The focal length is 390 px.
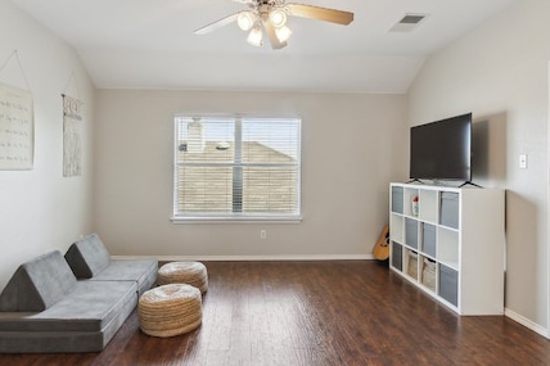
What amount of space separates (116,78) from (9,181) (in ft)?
7.61

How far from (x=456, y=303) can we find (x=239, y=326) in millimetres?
1999

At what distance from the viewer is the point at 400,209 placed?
495 centimetres

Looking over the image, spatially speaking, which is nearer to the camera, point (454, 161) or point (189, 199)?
point (454, 161)

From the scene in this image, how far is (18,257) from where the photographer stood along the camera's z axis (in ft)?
11.4

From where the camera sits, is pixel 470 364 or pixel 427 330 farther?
pixel 427 330

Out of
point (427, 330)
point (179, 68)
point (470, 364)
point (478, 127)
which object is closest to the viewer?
point (470, 364)

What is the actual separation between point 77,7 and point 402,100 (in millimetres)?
4332

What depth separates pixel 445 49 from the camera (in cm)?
459

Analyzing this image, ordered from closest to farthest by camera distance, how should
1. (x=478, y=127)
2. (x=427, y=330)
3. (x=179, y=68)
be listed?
(x=427, y=330)
(x=478, y=127)
(x=179, y=68)

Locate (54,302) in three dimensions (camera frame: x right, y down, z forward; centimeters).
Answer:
(-169, 91, 297)

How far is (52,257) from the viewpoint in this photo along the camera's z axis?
10.8 ft

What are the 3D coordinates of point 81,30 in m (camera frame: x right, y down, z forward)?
(-2.03, -1.60, 3.95)

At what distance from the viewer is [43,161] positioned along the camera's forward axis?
3.82m

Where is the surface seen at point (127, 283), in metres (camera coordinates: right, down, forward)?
(-1.35, 0.91, 3.56)

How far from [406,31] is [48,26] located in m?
3.69

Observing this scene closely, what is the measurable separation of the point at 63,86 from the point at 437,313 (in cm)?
450

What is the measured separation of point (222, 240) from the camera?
550 cm

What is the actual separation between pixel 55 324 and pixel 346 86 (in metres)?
4.45

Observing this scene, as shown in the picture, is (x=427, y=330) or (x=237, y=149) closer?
(x=427, y=330)

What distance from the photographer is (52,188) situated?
4.03 meters

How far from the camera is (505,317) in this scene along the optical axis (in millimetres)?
3568

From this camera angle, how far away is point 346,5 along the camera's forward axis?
3.37 metres
